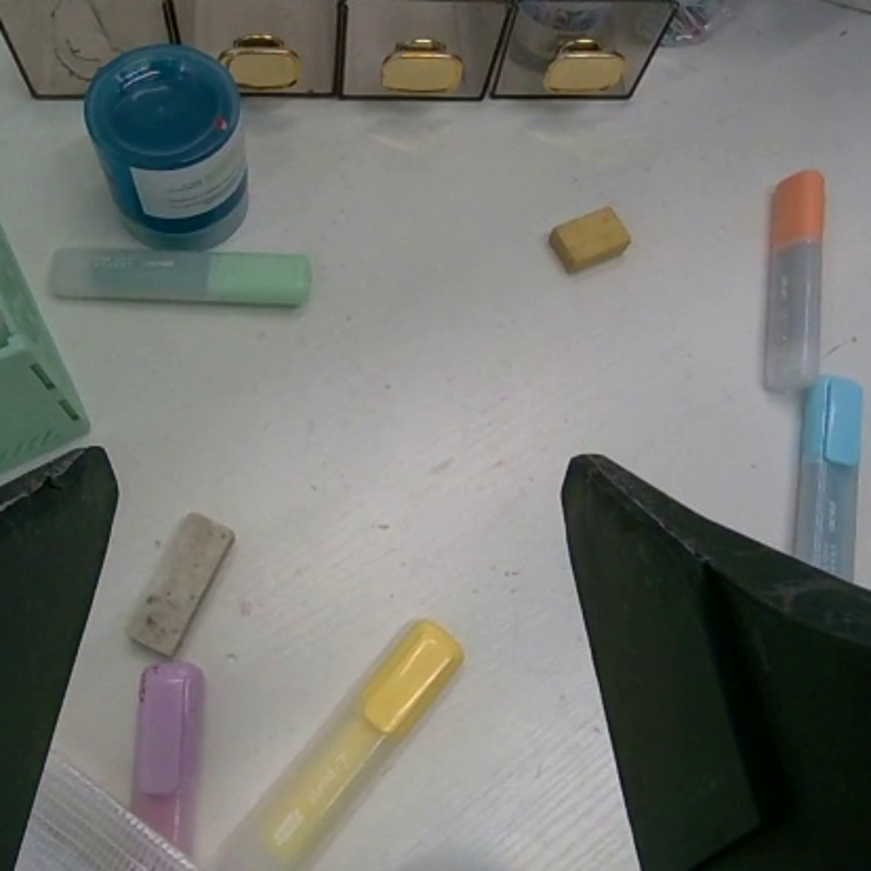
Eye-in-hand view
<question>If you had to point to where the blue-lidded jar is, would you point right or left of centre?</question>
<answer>left</answer>
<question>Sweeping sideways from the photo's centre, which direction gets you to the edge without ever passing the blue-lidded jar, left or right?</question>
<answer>right</answer>
